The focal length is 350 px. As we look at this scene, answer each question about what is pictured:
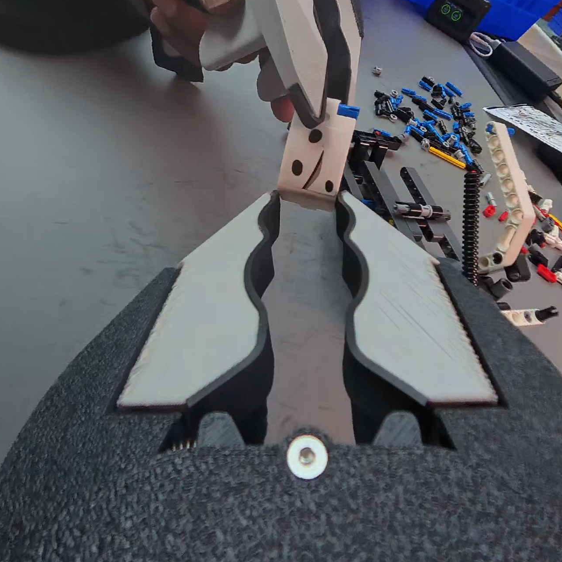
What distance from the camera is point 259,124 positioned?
0.253 metres

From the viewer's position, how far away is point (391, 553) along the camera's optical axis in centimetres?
4.7

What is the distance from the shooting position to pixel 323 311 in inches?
8.02

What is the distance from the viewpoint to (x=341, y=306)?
0.209 meters

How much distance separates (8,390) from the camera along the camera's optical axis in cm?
14.9

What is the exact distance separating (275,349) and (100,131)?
0.162 meters

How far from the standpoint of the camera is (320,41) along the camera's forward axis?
0.390 feet

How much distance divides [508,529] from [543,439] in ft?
0.061

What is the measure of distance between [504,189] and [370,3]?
1.431 feet

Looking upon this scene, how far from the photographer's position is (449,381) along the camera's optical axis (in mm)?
67

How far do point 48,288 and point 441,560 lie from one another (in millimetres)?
173

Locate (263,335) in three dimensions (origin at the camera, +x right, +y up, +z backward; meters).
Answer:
(-0.003, -0.010, -0.078)

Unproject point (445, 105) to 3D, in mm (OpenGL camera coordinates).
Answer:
(190, 203, -363)

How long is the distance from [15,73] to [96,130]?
5.8cm

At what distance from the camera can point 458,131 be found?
1.112 feet

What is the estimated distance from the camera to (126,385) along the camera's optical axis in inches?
2.83

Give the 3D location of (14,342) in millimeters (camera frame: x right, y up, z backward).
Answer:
(-104, -21, -155)

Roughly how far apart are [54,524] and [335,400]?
14.6cm
